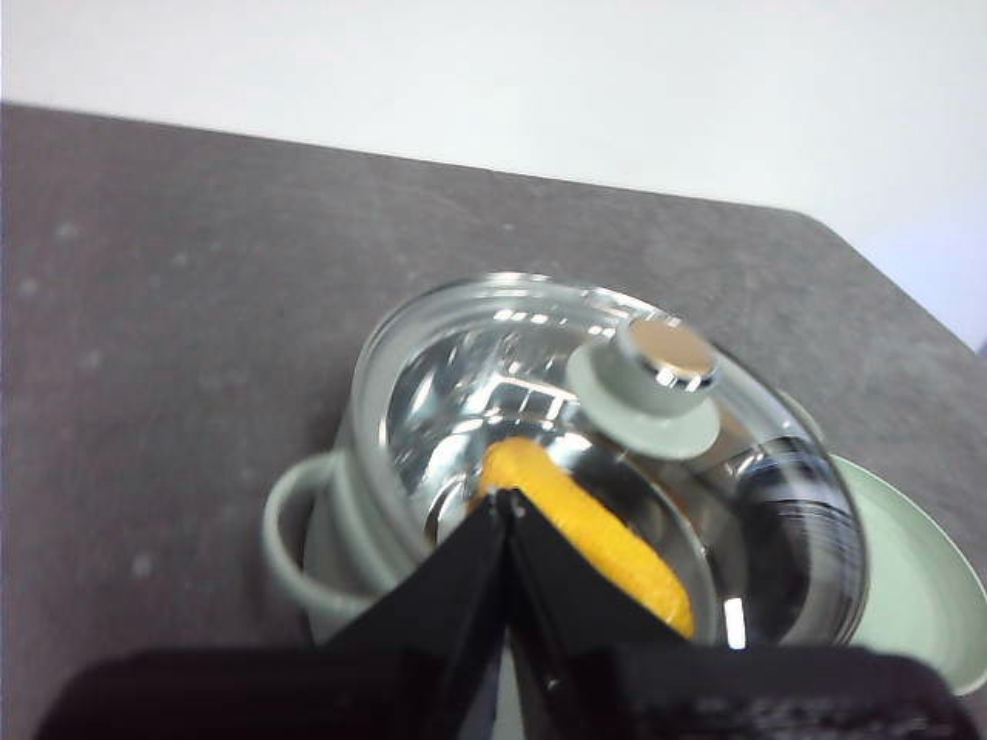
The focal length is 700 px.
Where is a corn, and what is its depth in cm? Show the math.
Position in the image: (586, 529)
Endpoints: (486, 455), (685, 590)
Span in the image = √((685 - 486)² + (590 - 455)²) = 240 px
Real span ≈ 12.0 cm
Distance = focal length · real span / span in the image = 700 · 12.0 / 240 = 35.0 cm
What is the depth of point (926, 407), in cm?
71.9
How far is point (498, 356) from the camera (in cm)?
39.2
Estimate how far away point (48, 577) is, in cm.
33.4
